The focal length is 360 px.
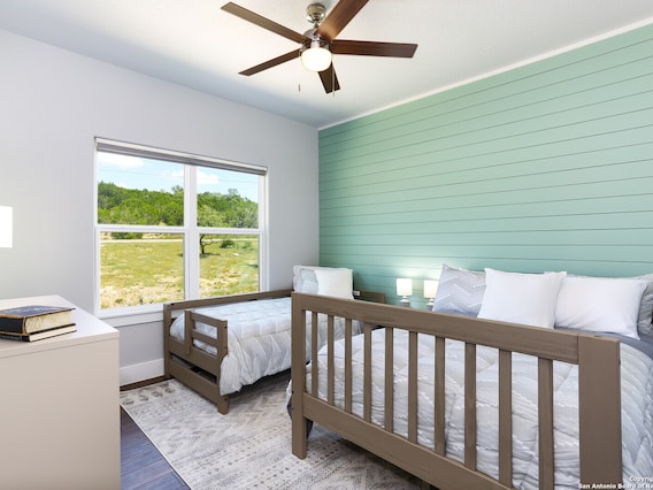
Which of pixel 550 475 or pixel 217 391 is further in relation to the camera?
pixel 217 391

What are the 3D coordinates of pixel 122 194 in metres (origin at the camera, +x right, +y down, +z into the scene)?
(-1.73, -0.42, 2.94)

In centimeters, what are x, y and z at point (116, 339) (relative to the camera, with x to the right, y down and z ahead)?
(-76, 34, 125)

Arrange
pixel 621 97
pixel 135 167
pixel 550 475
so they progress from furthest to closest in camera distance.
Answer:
pixel 135 167 > pixel 621 97 > pixel 550 475

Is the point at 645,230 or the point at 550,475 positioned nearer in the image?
the point at 550,475

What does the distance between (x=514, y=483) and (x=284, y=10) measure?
2.59 metres

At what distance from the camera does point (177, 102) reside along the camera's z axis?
316cm

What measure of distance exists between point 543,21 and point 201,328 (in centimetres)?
320

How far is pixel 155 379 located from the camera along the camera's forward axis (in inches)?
118

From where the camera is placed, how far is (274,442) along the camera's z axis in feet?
6.84

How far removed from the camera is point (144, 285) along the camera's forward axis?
3062mm

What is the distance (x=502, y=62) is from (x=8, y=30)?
11.9 feet

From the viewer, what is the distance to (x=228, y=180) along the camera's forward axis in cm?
368

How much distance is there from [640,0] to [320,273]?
117 inches

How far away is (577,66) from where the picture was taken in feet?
8.77

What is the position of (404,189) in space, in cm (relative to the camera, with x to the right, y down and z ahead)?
(78, -57, 366)

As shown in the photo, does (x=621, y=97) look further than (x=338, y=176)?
No

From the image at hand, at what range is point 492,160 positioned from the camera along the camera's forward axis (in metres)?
3.10

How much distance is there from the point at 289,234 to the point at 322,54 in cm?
243

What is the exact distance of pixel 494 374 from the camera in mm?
1559

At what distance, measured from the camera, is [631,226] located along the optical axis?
8.15ft

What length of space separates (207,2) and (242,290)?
2.57m

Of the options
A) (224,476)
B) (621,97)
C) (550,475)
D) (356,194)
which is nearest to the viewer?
(550,475)
